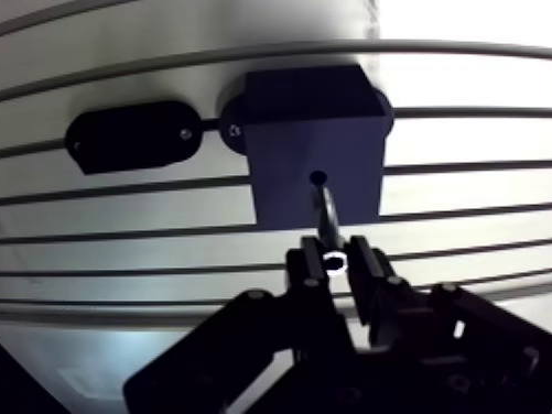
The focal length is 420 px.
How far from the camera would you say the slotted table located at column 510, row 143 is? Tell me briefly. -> 29.7cm from the camera.
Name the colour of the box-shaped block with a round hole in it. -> The block is dark blue.
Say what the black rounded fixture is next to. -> The black rounded fixture is next to the box-shaped block.
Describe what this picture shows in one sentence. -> A black gripper holds a small metallic piece near a hole in a dark blue block, which sits on a pale slotted surface beside a black rounded fixture.
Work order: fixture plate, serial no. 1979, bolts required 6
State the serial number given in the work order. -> Serial no. 1979
